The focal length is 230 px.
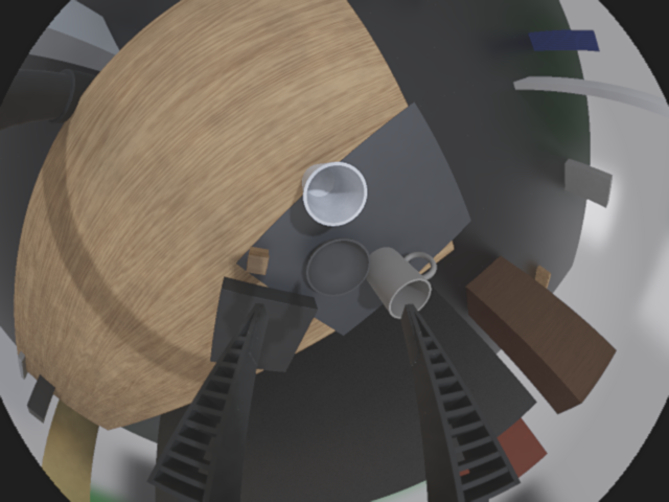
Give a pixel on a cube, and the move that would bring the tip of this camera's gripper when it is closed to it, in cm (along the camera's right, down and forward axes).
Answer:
(257,260), offset (-10.8, -1.5, 20.3)

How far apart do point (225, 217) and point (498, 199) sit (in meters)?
1.873

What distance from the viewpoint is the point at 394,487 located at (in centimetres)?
35.5

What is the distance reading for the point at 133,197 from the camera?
0.762 ft

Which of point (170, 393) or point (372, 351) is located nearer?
point (170, 393)

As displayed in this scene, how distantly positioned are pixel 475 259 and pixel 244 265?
1.869 meters

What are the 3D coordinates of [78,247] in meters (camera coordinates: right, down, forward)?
(-0.459, -0.007, 0.218)

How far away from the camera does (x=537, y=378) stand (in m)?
1.065

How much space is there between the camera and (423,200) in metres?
0.369

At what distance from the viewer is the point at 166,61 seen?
6.44 inches

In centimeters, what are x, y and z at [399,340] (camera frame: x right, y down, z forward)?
(22.9, 31.4, 73.0)

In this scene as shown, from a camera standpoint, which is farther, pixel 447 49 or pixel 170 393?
pixel 447 49

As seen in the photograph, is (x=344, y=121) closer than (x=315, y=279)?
Yes

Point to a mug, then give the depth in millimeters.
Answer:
[397, 275], 320 millimeters

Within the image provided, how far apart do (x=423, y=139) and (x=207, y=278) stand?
0.417 metres

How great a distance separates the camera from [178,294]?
322 mm

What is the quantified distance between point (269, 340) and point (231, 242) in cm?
18.6

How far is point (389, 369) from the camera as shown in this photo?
2.186ft

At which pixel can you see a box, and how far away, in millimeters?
(281, 323), 361 millimeters

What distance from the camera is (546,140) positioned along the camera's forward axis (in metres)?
1.325

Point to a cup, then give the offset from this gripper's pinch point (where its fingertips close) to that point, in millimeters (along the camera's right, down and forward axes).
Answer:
(333, 192), offset (-1, -109, 203)
